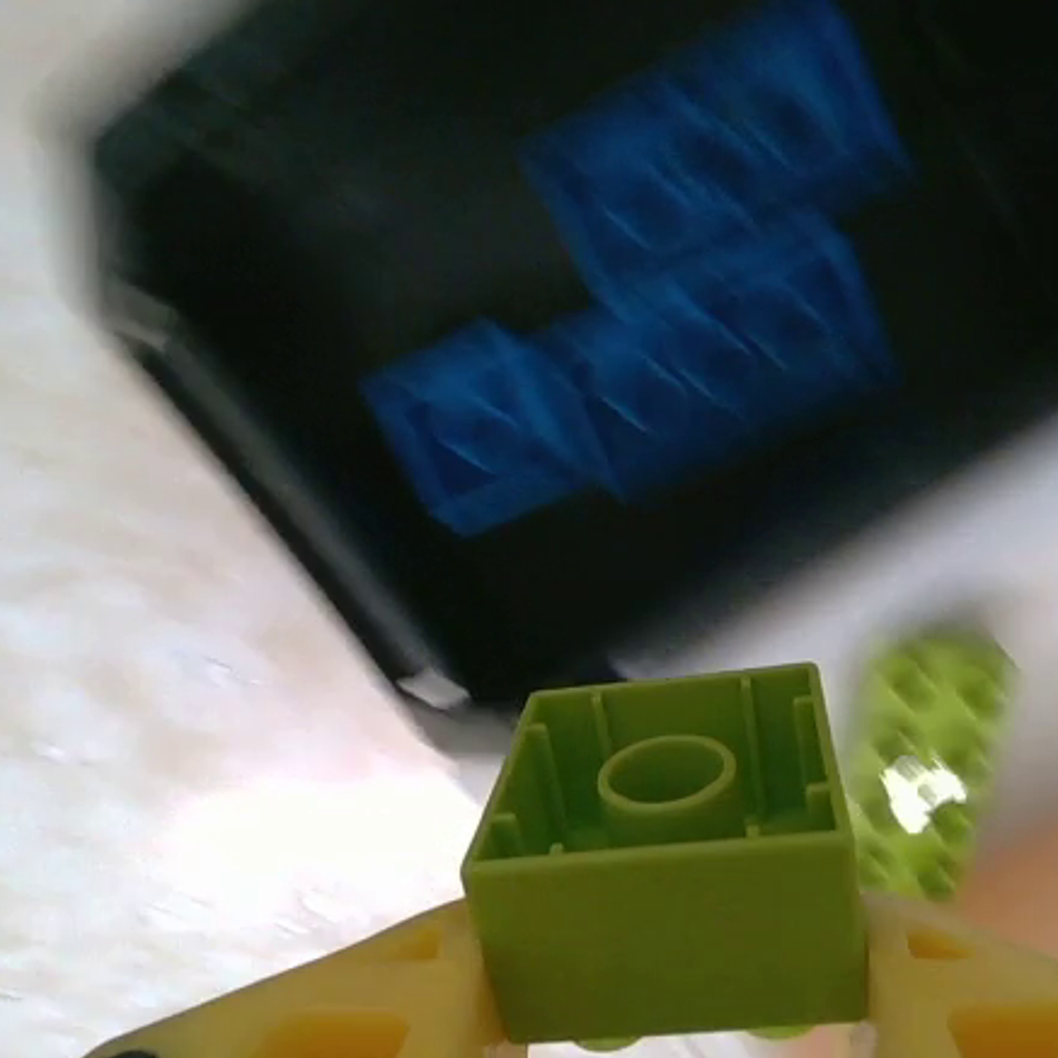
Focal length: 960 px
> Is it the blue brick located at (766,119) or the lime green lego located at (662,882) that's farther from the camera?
The blue brick
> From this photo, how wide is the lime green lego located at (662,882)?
Roughly 3.2 centimetres
